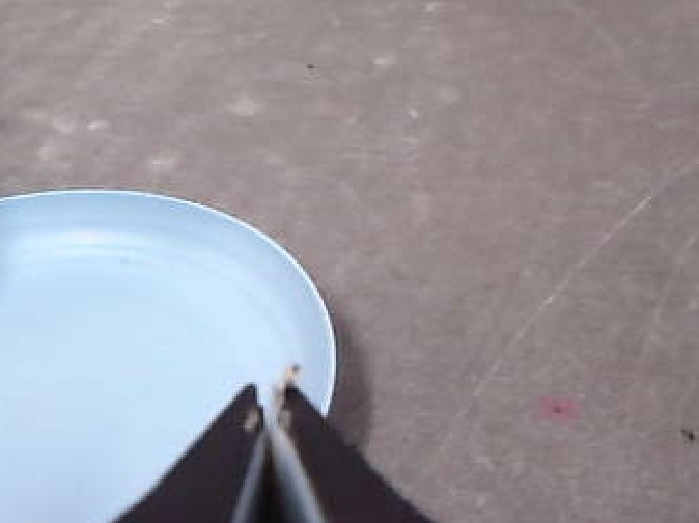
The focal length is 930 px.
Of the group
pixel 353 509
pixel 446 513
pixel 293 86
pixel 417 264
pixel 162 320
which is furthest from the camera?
pixel 293 86

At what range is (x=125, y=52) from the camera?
53.1 cm

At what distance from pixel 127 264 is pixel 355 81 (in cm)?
19.2

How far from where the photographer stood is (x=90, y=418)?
292mm

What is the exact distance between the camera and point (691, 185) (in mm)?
400

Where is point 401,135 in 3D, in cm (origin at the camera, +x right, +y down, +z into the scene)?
(2.4, -5.9, 44.1)

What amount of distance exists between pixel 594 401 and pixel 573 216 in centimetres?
10.3

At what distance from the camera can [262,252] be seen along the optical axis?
330 mm

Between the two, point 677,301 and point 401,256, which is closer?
point 677,301

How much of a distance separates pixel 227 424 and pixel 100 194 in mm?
261

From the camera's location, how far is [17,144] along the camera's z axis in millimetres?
444

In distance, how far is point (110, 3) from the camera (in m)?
0.59

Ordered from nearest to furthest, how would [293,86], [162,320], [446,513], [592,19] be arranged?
1. [446,513]
2. [162,320]
3. [293,86]
4. [592,19]

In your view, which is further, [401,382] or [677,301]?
[677,301]

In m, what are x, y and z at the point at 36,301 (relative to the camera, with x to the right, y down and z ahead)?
(-0.116, 0.015, 0.340)

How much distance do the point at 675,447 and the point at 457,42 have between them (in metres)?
0.30

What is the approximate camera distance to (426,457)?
0.927 feet

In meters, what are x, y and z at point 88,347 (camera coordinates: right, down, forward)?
(-0.091, 0.030, 0.320)

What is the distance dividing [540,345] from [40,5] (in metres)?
0.43

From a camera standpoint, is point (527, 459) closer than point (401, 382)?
Yes

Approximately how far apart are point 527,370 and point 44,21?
40.5cm

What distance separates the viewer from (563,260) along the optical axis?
0.36 metres

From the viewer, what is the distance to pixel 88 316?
333mm
